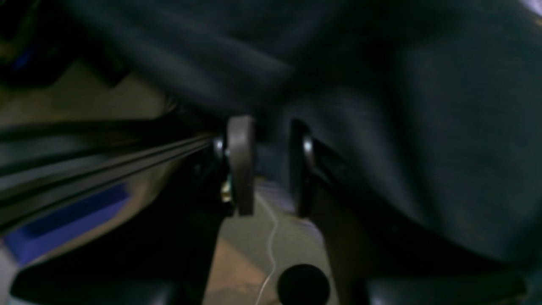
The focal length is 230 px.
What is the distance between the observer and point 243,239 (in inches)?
33.23

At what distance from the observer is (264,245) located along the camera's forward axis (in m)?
0.83

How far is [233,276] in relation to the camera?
86.6 cm
